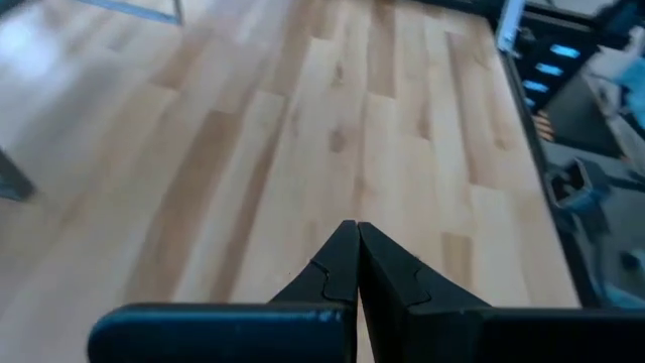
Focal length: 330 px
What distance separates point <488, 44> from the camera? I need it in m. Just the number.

0.571

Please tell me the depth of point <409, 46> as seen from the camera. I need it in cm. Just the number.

52.1

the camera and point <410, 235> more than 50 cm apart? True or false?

False

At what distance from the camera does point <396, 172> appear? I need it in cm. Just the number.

36.3

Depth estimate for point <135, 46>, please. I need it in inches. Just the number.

16.3

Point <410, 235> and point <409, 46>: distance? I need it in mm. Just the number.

341

